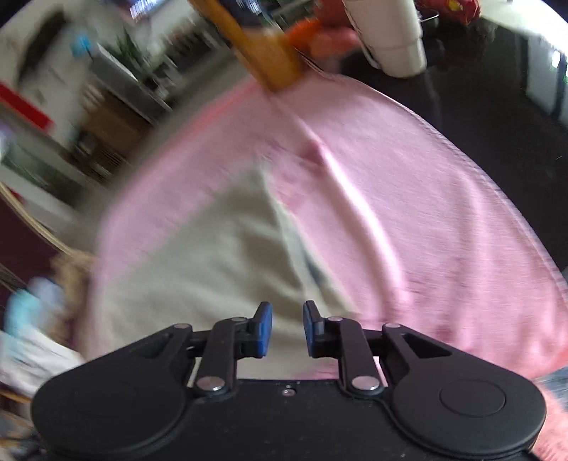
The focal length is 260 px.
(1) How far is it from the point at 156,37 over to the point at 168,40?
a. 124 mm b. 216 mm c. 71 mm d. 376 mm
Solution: a
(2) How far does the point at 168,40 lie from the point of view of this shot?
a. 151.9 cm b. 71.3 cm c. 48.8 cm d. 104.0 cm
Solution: a
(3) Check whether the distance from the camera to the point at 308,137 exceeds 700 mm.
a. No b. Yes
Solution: a
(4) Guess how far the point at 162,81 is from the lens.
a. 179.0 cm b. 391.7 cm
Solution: a
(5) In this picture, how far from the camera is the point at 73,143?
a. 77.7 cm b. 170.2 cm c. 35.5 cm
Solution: b
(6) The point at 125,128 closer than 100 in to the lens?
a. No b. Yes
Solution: b
